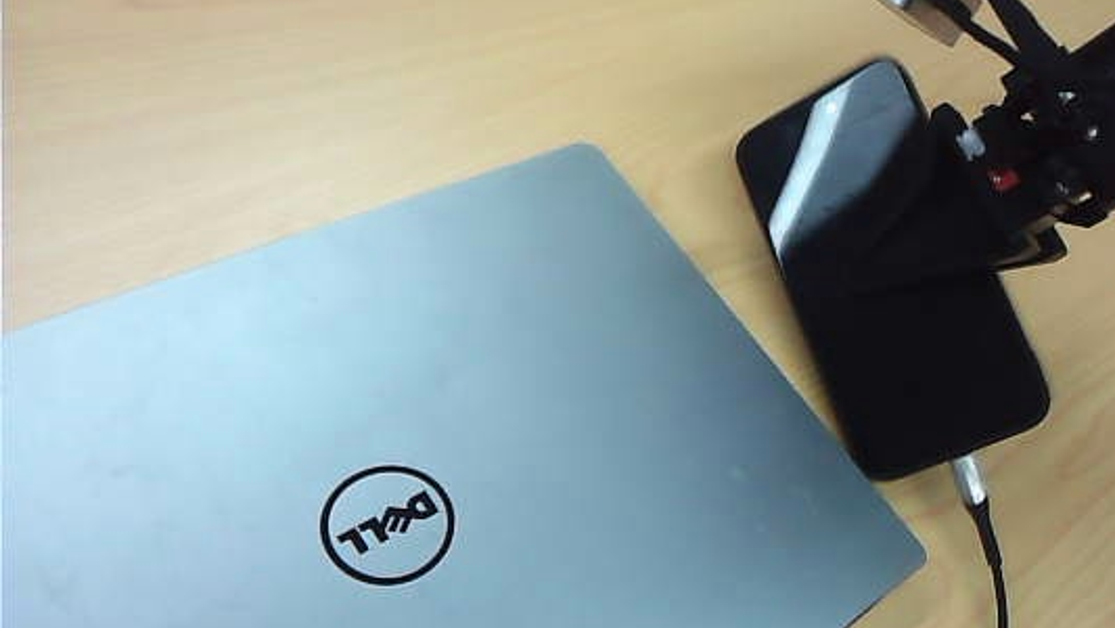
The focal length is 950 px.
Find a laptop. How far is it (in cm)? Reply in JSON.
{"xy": [425, 467], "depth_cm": 31.5}
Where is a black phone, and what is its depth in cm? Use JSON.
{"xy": [927, 363], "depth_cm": 37.3}
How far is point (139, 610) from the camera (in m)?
0.27
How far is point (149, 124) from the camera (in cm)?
37.7
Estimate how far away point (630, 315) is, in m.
0.38
